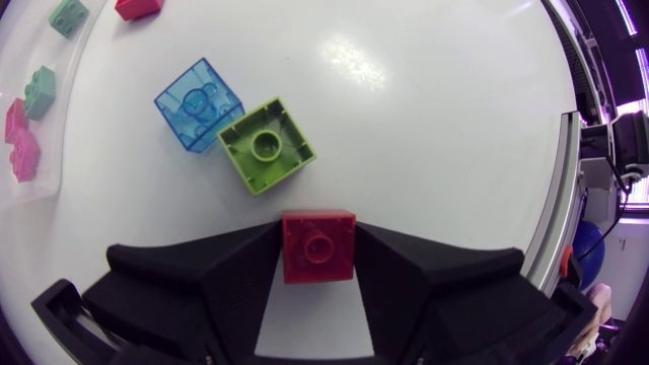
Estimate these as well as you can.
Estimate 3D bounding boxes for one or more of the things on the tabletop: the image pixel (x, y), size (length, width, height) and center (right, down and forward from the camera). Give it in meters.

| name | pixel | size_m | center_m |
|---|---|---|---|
| green toy block | [266, 145] | [0.033, 0.032, 0.022] | [-0.027, -0.016, 0.102] |

